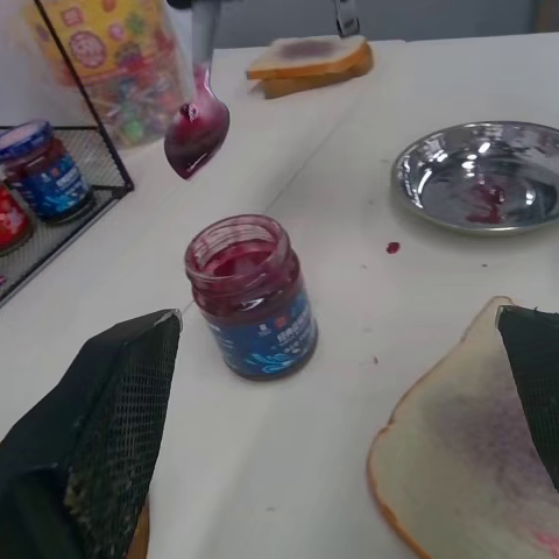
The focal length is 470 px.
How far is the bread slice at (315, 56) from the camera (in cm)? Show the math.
Real span ~ 13.6 cm
Opposite edges: (256, 60), (366, 53)
Span in the image = sqrt((366 - 256)**2 + (60 - 53)**2) = 110 px
Depth = focal length * real span / span in the image = 470 * 13.6 / 110 = 58.1 cm
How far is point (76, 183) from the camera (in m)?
0.421
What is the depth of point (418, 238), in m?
0.325
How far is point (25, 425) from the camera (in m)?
0.061
